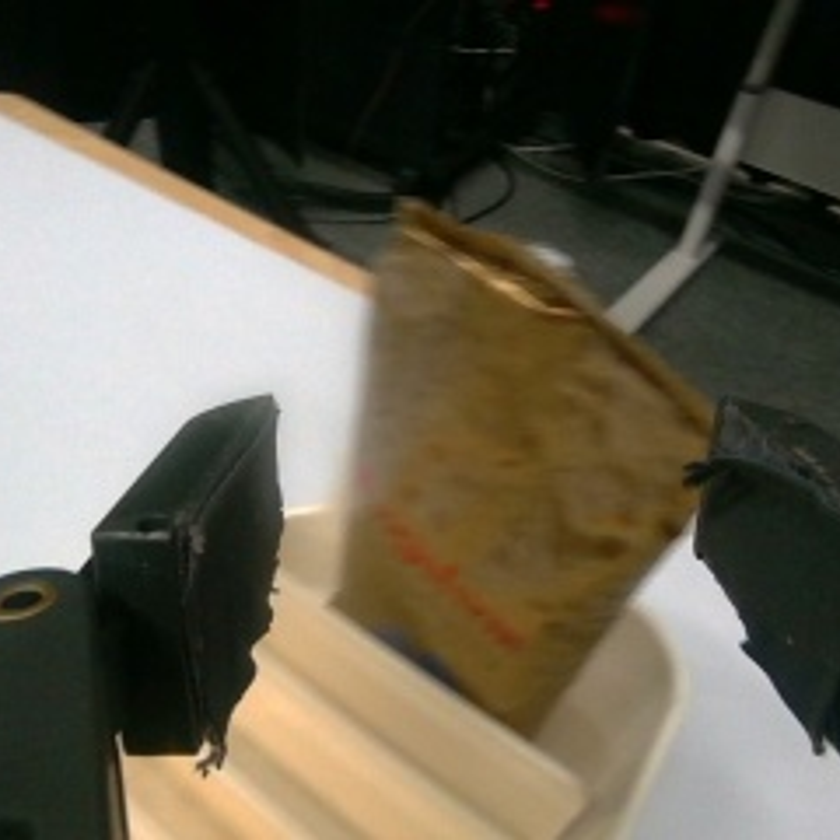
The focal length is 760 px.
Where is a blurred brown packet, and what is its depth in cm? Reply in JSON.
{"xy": [512, 509], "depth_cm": 17.0}
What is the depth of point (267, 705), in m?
0.22
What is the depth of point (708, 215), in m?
1.60
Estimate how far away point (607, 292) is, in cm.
161.2
